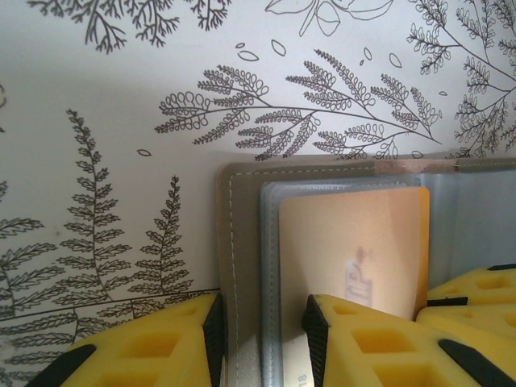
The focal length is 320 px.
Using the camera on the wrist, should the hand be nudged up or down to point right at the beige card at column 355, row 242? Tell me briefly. Up, in its own frame.
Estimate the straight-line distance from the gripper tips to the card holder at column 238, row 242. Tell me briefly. Close to 24 mm.
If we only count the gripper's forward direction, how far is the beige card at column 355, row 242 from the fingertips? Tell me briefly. Around 14 mm to go.
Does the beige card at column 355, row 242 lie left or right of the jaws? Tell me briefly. Right, as far as I can tell.
